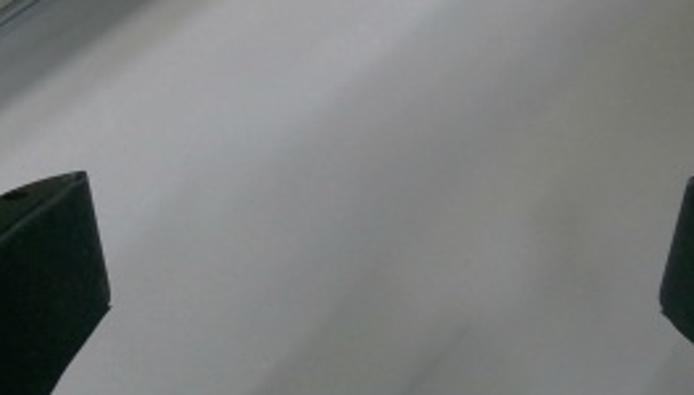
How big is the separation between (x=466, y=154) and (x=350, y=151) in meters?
0.03

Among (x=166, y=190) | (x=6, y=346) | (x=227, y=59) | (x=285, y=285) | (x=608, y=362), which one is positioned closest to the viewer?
(x=6, y=346)

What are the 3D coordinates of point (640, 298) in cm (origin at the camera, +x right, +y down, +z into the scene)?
(6.8, 2.3, 13.1)

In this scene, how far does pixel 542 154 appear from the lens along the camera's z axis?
155 mm

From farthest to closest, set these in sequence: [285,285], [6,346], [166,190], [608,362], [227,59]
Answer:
1. [227,59]
2. [166,190]
3. [285,285]
4. [608,362]
5. [6,346]

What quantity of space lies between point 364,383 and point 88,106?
0.428ft

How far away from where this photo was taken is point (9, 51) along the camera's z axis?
21.1 cm

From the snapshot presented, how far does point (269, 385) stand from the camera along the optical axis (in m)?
0.13

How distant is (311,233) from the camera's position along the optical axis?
15.3 cm

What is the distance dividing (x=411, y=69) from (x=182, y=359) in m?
0.11

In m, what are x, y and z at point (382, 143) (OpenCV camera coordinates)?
(0.010, -0.015, 0.165)

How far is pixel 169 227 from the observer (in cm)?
16.0

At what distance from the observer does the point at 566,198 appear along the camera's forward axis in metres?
0.15

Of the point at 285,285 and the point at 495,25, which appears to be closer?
the point at 285,285

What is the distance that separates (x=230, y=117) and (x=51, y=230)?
0.337 feet

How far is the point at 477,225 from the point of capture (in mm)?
147

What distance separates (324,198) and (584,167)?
2.76 inches

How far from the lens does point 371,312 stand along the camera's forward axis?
0.456 feet

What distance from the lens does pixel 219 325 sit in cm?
14.3

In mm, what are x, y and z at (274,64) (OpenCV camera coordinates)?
(-24, -43, 187)

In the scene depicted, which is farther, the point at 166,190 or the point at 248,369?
the point at 166,190

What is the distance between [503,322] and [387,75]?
0.276ft

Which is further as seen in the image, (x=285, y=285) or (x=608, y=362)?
(x=285, y=285)
